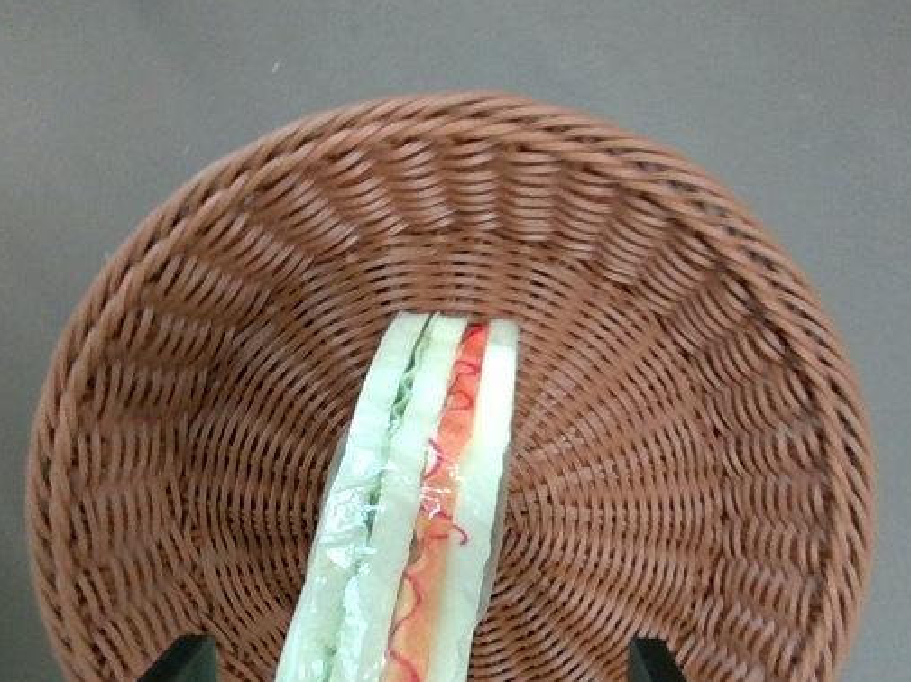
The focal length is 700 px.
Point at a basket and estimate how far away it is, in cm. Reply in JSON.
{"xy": [688, 506], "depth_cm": 28.3}
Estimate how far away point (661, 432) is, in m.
0.279
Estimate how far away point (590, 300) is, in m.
0.274
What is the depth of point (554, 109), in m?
0.223
